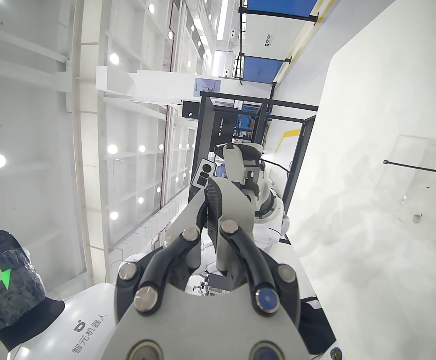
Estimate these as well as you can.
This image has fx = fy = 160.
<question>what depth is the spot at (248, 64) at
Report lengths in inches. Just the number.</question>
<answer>147.5</answer>
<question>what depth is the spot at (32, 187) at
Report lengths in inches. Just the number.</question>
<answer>86.6</answer>
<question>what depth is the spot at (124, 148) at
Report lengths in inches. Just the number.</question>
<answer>139.9</answer>
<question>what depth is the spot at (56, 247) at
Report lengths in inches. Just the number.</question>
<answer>103.9</answer>
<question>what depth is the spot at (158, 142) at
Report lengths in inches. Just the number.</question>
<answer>186.3</answer>
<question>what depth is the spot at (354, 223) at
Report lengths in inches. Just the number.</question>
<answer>11.4</answer>
